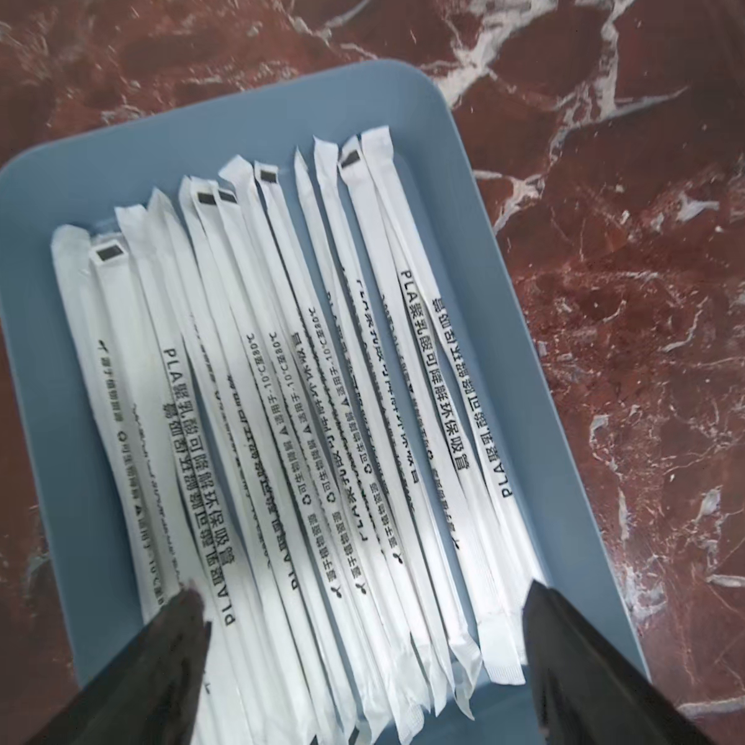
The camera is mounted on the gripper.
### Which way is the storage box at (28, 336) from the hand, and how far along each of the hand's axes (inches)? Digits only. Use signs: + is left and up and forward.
5.0, 1.1, 3.3

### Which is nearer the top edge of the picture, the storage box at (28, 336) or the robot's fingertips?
the storage box at (28, 336)

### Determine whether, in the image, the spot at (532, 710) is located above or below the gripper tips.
below

